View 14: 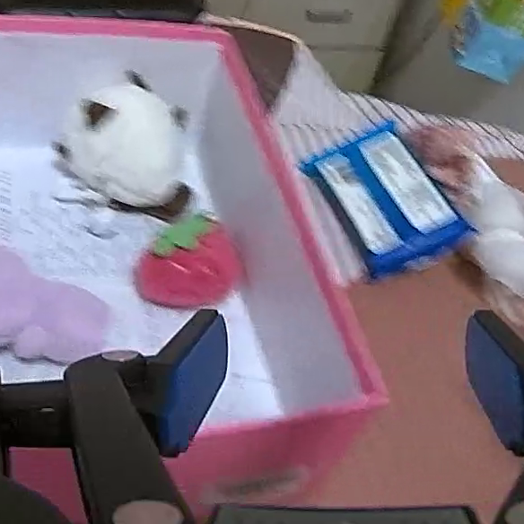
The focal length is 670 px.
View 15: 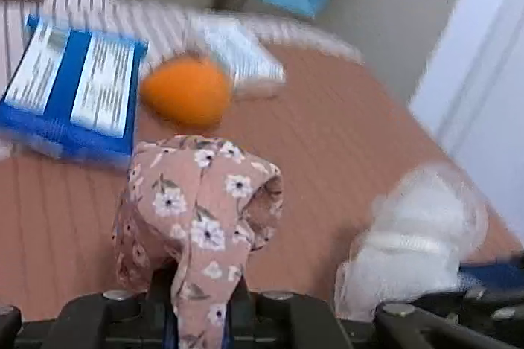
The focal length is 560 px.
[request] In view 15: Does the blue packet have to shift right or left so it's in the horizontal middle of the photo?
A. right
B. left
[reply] A
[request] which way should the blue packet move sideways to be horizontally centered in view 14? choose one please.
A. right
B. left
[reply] B
